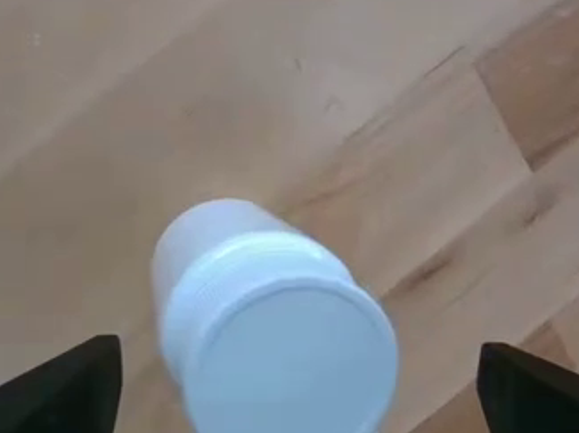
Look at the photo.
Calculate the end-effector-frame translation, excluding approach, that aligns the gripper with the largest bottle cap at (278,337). 0.7 cm to the left, then 1.6 cm up
